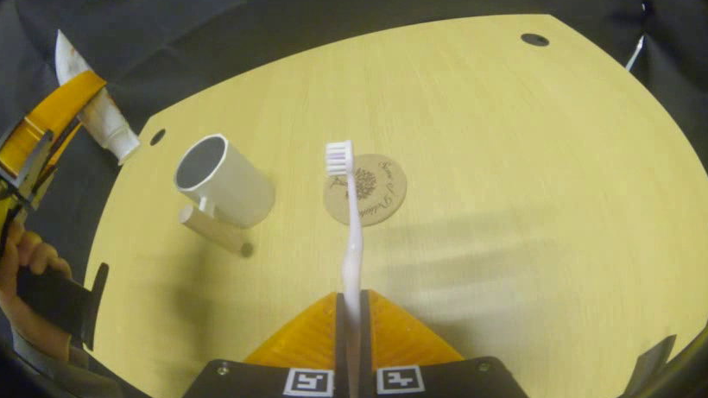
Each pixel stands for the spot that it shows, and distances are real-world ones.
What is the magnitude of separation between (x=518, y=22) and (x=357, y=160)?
0.510 metres

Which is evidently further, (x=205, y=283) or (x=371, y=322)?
(x=205, y=283)

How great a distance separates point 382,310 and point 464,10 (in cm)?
61.4

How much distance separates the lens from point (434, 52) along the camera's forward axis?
41.1 centimetres

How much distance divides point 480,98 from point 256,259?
368 millimetres

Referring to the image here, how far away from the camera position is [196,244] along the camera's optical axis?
0.335 meters

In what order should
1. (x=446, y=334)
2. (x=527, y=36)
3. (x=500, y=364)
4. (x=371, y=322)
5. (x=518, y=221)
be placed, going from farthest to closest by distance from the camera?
(x=527, y=36) > (x=518, y=221) > (x=446, y=334) > (x=371, y=322) > (x=500, y=364)

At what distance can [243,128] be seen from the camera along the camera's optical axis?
444 mm

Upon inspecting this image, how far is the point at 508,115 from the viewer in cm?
30.2

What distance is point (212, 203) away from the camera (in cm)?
26.2

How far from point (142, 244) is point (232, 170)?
11.26 inches

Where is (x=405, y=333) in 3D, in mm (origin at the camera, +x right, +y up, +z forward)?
(22, -65, 104)

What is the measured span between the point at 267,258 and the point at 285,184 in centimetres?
11.1

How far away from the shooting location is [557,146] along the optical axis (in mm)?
260

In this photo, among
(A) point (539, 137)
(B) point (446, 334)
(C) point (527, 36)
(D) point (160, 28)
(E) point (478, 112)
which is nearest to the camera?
(B) point (446, 334)

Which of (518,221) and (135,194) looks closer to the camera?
(518,221)

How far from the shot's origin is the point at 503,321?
195 mm

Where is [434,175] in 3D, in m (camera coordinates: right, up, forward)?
(0.088, 0.028, 0.293)

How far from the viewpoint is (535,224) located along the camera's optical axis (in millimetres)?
230

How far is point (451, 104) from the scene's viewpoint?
0.339 metres

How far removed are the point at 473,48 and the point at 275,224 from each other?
453 millimetres

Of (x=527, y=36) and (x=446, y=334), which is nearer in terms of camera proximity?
(x=446, y=334)

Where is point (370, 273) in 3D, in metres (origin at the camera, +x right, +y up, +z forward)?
(0.016, -0.081, 0.257)
